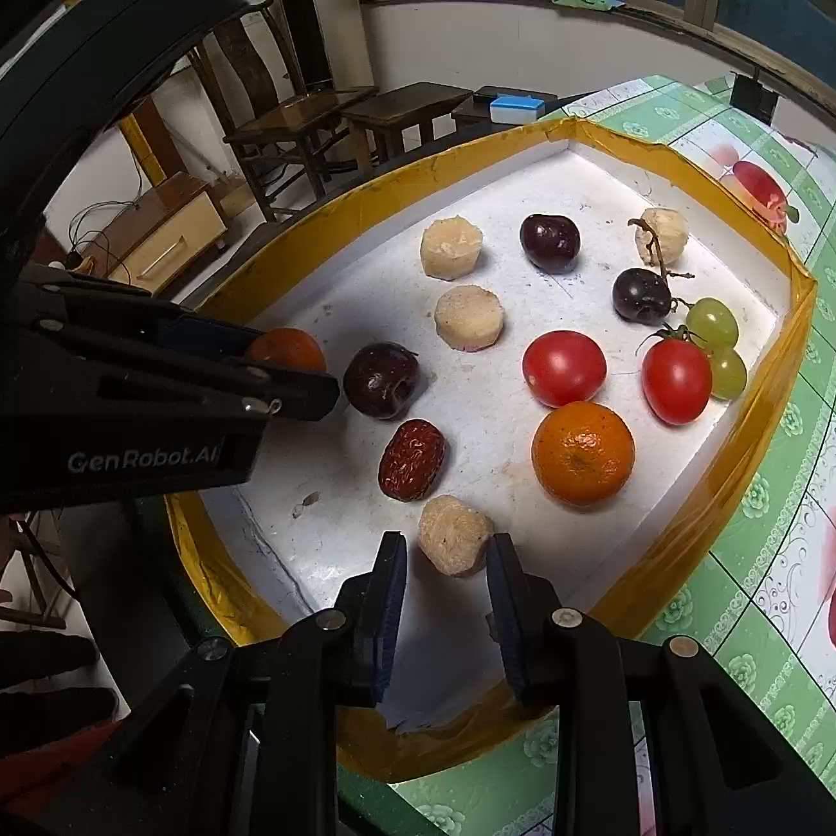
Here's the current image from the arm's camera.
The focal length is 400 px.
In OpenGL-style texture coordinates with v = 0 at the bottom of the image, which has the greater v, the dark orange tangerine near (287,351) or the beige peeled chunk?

the dark orange tangerine

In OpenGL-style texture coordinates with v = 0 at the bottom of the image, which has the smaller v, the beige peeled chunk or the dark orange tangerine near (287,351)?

the beige peeled chunk

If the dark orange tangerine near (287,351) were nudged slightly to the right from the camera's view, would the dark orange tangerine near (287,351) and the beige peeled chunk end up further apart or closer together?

closer together

